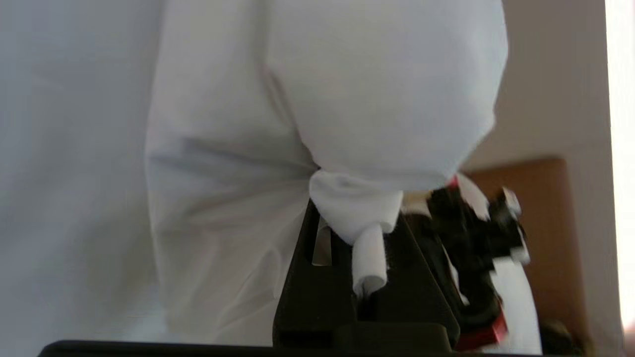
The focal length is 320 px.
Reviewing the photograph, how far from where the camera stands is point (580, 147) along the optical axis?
43.66 inches

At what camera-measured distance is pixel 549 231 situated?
1285 millimetres

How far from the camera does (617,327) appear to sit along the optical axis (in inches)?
57.17

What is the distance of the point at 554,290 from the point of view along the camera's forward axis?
142.3 centimetres

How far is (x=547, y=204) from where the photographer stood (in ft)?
4.046

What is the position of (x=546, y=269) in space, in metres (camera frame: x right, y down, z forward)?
(0.971, 0.365, 1.382)

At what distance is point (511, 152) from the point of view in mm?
1182

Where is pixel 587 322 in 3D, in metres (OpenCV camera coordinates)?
(1.223, 0.627, 1.477)

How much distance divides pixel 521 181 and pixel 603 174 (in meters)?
0.249

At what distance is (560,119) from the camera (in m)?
1.083

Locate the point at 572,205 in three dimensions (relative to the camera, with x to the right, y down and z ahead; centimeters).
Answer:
(94.8, 7.8, 121.0)

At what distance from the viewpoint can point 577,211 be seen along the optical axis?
3.989ft

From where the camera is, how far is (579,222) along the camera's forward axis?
1.236 metres

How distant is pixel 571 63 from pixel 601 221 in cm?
66.5
